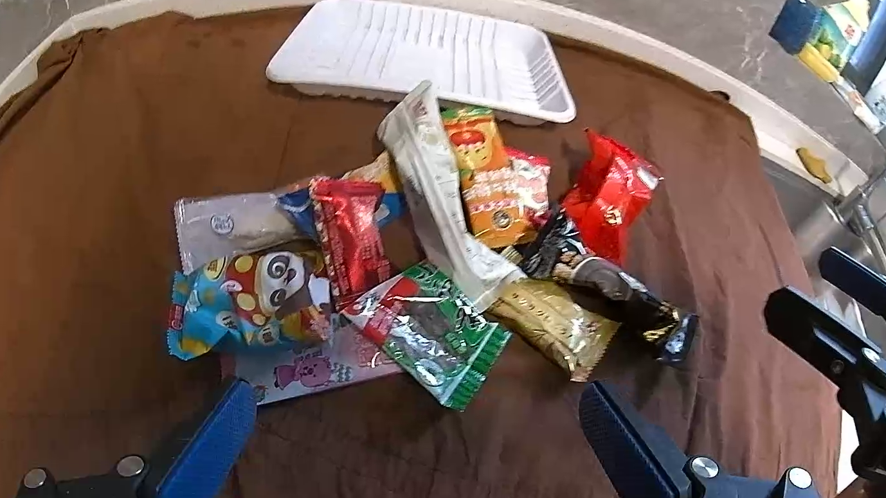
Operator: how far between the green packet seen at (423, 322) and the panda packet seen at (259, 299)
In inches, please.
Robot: 3.7 inches
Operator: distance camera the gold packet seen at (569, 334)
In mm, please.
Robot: 235 millimeters
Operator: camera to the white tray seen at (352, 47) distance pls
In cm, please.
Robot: 40.0 centimeters
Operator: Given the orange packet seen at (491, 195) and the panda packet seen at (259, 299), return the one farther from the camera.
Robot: the orange packet
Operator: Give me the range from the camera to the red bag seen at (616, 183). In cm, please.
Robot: 26.8 centimeters
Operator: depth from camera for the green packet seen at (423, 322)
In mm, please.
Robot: 228 millimeters
